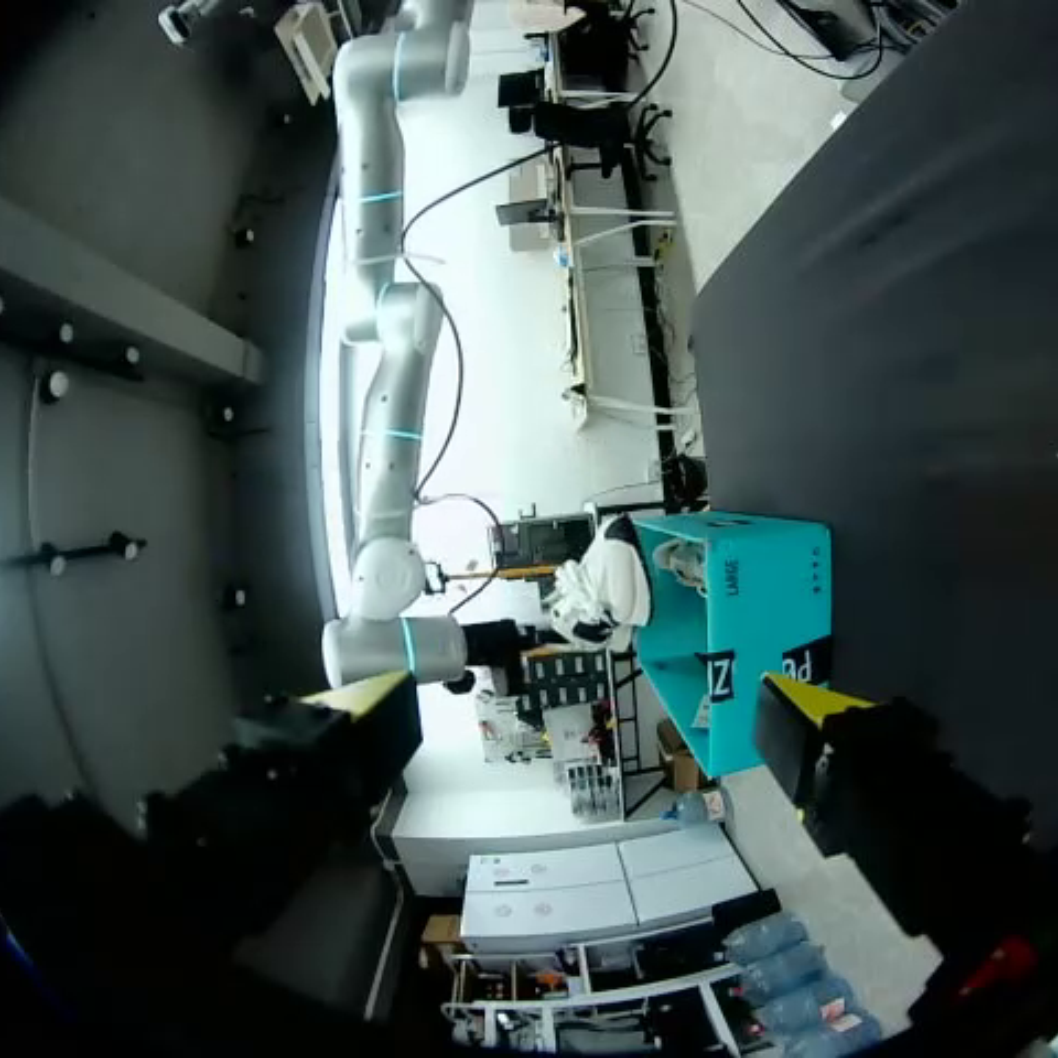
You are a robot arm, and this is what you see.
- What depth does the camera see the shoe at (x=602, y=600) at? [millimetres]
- 550 mm
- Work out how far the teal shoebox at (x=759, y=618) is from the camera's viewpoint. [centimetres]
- 46.0 cm
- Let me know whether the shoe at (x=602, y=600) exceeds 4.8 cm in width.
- yes
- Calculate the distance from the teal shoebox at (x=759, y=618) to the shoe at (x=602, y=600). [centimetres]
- 18.6 cm
